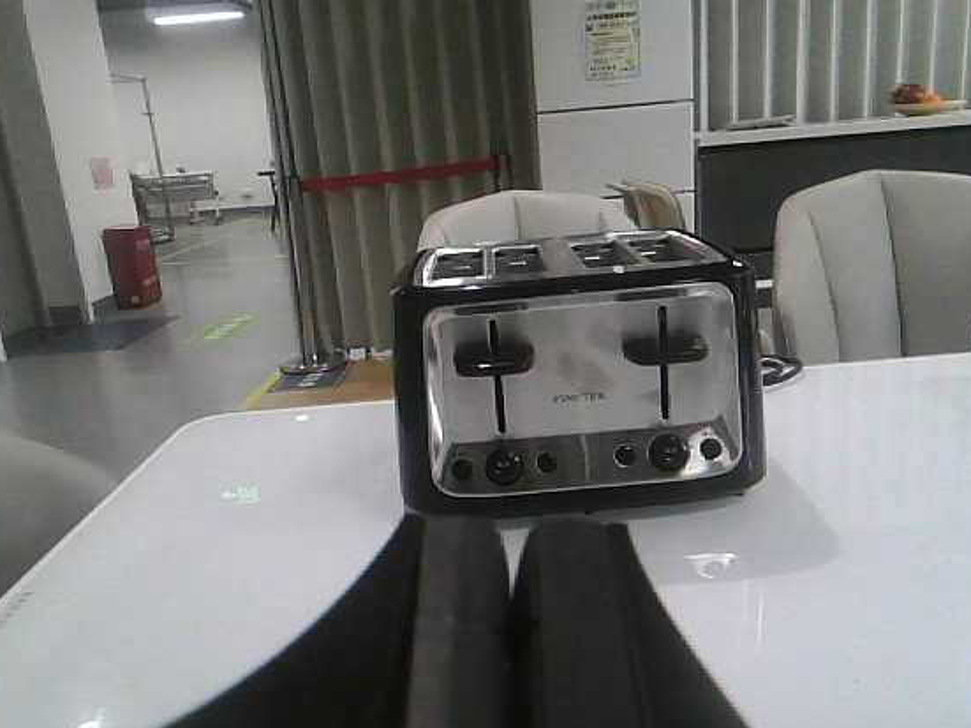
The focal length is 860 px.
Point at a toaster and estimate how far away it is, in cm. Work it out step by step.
Position in the image: (578, 371)
Endpoints: (395, 386), (758, 360)
Apparent span = √((758 - 395)² + (386 - 360)²) = 364 px
True span ≈ 25.1 cm
Distance = focal length × true span / apparent span = 860 × 25.1 / 364 = 59.3 cm
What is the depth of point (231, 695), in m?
0.075
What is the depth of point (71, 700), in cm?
46.1
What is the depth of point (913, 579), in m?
0.512
